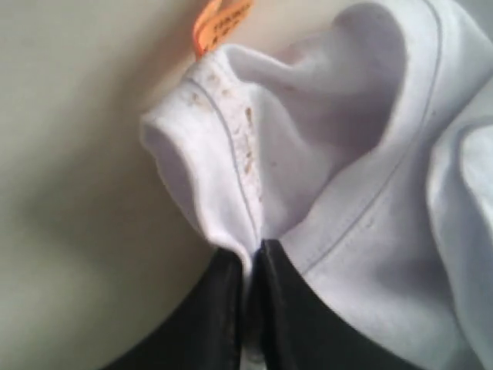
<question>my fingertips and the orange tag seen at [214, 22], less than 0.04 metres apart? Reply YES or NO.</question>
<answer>NO</answer>
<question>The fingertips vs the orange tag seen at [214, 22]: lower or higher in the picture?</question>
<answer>lower</answer>
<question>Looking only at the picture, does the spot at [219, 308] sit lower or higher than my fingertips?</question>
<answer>lower</answer>
